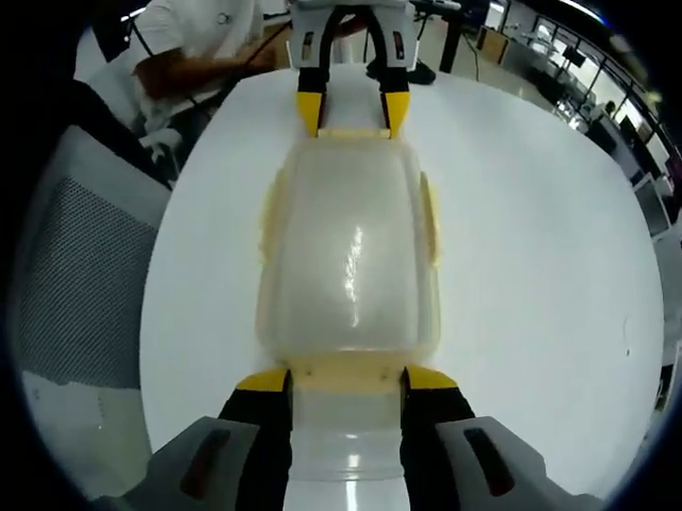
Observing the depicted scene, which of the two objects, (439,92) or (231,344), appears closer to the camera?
(231,344)

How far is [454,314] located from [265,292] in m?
0.12

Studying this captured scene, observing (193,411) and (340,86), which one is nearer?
(193,411)

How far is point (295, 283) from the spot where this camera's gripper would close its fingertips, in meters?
0.06

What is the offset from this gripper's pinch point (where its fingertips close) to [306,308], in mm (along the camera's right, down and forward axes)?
(-34, -27, 7)

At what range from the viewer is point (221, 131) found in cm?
21.1

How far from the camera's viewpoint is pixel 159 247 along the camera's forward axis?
0.525ft

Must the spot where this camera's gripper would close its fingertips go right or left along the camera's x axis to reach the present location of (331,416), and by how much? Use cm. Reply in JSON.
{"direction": "left", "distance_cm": 1.9}

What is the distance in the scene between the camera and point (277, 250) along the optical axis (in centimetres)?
15.3

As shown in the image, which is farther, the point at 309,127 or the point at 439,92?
the point at 439,92

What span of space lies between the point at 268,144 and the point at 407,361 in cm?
21.9

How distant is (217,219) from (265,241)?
0.174 ft

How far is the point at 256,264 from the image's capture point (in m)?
0.15

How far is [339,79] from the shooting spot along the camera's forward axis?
241 mm

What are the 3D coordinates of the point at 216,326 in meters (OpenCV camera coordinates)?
(-0.088, 0.044, 0.135)

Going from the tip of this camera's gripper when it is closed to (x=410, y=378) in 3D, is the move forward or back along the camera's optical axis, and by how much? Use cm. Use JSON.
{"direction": "back", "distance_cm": 3.7}

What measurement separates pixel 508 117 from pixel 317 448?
44.3 cm

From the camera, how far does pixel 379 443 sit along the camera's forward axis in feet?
0.35

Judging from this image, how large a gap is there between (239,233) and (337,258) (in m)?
0.08

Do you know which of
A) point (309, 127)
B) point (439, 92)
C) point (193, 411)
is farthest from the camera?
point (439, 92)

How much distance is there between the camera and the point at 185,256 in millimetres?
155

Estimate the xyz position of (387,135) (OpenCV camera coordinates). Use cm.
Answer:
(3.9, -11.3, 17.7)

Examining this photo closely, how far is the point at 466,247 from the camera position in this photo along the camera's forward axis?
0.15 meters

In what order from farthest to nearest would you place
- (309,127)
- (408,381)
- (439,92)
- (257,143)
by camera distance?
(439,92) > (257,143) > (309,127) > (408,381)

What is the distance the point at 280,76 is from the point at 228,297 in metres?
0.34

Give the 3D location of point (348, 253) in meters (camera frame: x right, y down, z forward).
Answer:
(0.003, -0.005, 0.138)

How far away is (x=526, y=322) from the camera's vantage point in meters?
0.13
